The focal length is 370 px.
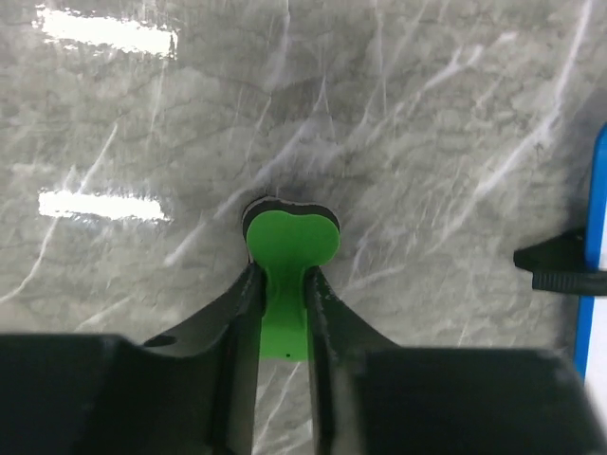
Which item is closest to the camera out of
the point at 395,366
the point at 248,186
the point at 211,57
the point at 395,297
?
the point at 395,366

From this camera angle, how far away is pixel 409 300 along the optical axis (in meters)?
0.189

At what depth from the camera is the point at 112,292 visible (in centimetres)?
15.7

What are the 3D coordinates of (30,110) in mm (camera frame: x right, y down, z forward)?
(-92, -41, 124)

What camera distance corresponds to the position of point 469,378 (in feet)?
0.108

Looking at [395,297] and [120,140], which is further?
[395,297]

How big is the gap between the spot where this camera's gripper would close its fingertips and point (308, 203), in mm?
31

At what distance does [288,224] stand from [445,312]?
11.4cm

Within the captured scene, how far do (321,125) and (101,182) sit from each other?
3.41 inches

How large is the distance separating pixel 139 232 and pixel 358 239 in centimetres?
9.3

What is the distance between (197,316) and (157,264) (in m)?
0.072

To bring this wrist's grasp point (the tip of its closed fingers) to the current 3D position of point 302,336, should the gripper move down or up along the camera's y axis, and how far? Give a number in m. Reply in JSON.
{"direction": "down", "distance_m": 0.025}

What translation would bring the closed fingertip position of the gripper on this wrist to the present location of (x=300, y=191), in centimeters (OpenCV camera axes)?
(0.5, -3.3, 0.6)

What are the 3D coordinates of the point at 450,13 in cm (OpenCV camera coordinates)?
(5.6, -8.2, 13.8)

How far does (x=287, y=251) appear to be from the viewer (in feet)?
0.447

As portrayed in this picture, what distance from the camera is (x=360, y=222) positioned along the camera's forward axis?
0.166 metres

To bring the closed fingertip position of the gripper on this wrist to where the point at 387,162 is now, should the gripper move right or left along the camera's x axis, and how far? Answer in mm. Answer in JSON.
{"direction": "right", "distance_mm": 42}

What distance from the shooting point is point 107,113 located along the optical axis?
129mm

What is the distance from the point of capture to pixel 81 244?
0.478ft

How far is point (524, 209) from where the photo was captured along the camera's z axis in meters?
0.181

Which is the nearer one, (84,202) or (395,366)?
(395,366)

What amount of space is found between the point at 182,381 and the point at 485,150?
0.510 feet

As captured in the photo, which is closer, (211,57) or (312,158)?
(211,57)

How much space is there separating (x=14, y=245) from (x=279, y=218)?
10.3cm

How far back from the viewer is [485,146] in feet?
0.535

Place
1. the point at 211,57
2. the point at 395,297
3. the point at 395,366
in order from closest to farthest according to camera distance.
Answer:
1. the point at 395,366
2. the point at 211,57
3. the point at 395,297

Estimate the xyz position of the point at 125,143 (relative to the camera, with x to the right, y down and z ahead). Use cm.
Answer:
(-6.4, -3.1, 13.4)
